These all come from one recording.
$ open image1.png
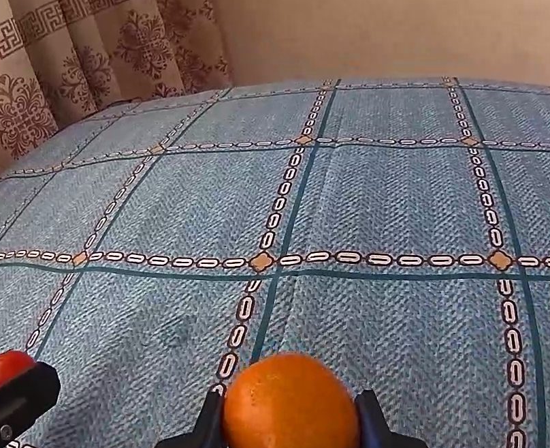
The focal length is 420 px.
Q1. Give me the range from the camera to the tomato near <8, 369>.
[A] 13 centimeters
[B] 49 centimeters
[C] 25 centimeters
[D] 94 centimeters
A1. A

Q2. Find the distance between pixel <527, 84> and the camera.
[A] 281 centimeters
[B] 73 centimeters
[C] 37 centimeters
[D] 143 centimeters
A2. C

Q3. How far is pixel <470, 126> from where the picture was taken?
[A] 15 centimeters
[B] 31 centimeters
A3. B

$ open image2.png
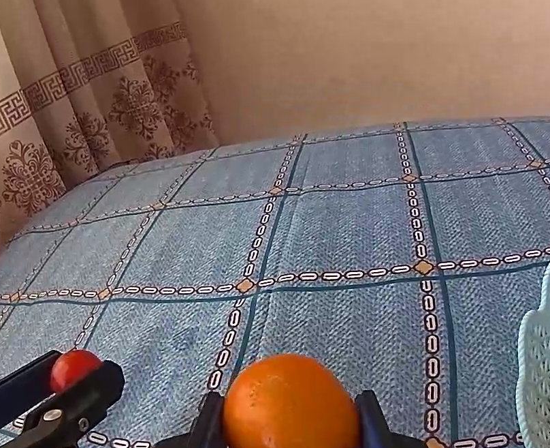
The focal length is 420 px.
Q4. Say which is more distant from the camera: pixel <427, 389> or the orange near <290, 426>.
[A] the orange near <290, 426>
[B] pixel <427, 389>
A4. B

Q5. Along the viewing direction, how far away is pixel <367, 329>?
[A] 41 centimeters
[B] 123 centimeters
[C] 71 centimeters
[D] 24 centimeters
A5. D

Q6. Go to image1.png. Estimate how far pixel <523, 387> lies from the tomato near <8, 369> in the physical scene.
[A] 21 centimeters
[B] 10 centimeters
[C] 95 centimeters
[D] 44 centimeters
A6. A

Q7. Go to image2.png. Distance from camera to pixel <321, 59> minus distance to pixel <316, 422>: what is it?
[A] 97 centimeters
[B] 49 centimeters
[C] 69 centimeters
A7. A

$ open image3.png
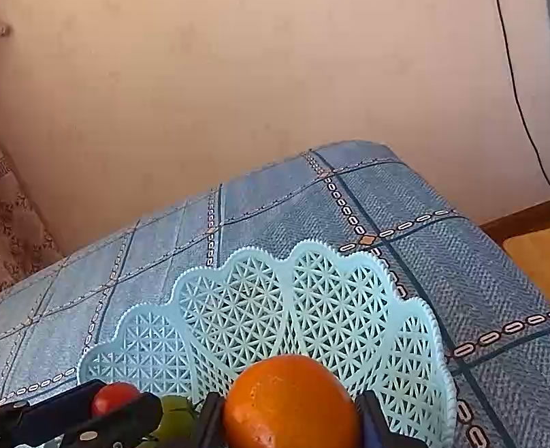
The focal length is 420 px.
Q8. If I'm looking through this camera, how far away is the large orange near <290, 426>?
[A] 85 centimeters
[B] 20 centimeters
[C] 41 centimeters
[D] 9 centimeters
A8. D

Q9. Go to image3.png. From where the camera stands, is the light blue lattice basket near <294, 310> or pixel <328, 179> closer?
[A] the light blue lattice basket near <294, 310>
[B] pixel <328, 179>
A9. A

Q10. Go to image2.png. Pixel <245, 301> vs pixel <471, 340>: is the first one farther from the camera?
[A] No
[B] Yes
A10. B

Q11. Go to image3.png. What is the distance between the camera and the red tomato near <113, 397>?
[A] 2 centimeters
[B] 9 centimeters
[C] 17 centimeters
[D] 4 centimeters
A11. C

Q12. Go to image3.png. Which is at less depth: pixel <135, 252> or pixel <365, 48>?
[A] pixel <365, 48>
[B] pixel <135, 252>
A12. B

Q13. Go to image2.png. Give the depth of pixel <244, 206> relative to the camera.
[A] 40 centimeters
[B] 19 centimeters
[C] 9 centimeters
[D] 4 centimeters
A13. A

